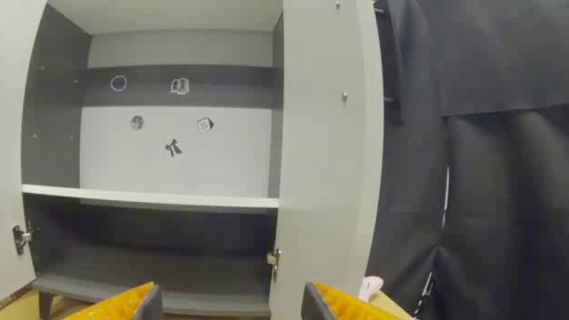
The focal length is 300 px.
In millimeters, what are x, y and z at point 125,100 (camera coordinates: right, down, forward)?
(-398, -182, 658)

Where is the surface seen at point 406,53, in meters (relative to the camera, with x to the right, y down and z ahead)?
(0.536, -0.507, 1.097)

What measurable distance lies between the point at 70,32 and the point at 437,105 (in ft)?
4.200

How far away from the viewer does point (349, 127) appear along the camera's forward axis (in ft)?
0.743

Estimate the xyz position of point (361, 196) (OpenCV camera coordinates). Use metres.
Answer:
(0.056, 0.028, 0.203)

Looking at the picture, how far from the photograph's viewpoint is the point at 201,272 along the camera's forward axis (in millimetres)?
541

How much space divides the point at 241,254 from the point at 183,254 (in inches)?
5.54

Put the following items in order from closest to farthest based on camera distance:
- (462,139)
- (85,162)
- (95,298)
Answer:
(95,298) → (85,162) → (462,139)

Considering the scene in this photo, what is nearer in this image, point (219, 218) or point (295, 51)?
point (295, 51)

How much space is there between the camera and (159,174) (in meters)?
0.680

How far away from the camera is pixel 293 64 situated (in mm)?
392

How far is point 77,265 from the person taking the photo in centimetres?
46.0

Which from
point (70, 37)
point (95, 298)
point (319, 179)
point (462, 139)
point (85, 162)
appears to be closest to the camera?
point (319, 179)

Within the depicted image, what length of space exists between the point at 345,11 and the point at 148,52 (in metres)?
0.628

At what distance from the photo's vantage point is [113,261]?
0.525 meters

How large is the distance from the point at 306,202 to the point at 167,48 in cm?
62.0

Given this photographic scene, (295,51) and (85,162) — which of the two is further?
(85,162)

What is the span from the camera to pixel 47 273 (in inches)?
15.40

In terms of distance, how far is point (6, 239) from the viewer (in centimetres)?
30.4

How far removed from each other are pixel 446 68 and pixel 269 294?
3.774 ft

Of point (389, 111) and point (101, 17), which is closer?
point (101, 17)

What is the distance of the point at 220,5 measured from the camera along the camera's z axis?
21.79 inches

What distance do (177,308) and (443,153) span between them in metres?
1.107
